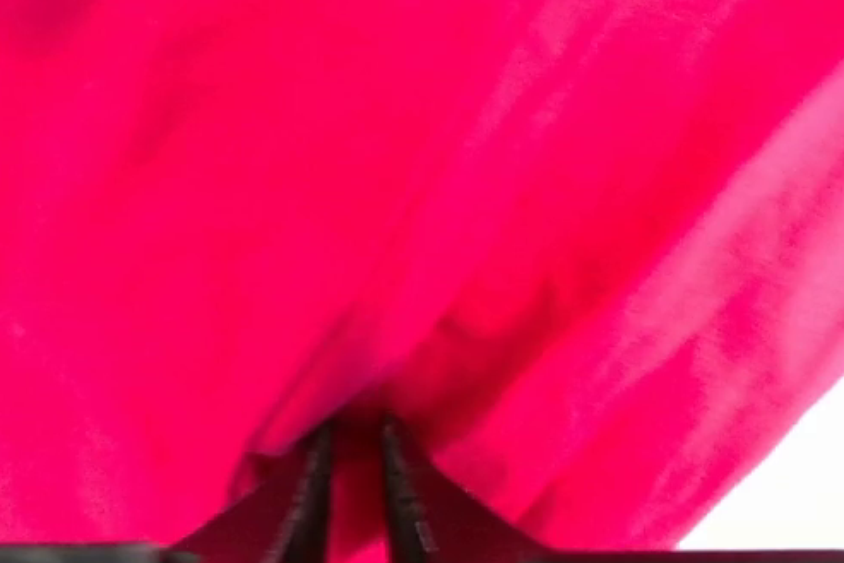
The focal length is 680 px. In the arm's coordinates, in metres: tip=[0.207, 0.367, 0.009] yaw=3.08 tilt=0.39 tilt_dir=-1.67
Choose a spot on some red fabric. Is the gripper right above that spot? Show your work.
Red fabric: at (163, 190)
Where the gripper would land: (358, 420)
Gap right in the picture ≈ -0.035 m
Gap up in the picture ≈ 0.053 m
Picture right, in the arm's axes = (cos(yaw), sin(yaw)) = (cos(3.08), sin(3.08)) = (-0.998, 0.062)
Picture up, in the arm's axes = (-sin(yaw), cos(yaw)) = (-0.062, -0.998)
Move = gap right * picture right + gap up * picture up = -0.035 * (-0.998, 0.062) + 0.053 * (-0.062, -0.998) = (0.032, -0.055) m
Goal = tip + move = (0.207, 0.367) + (0.032, -0.055) = (0.239, 0.312) m
Distance to move = sqrt(0.032^2 + (-0.055)^2) = 0.064 m
Lined up (within 0.02 m)? 0.064 >= 0.02, so no
